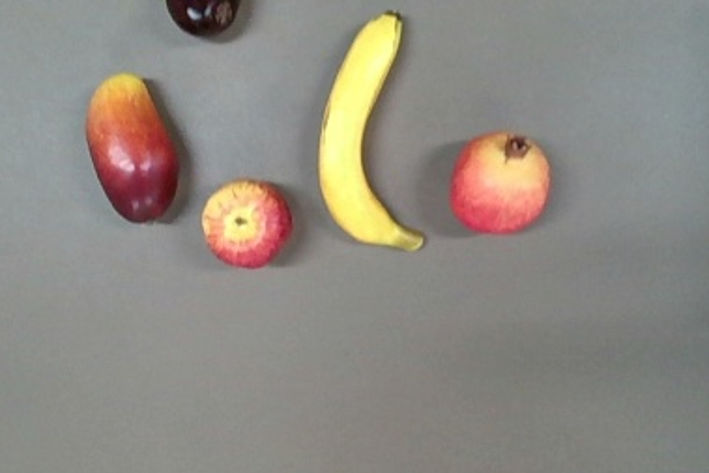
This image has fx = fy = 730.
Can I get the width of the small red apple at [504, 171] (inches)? 2.8
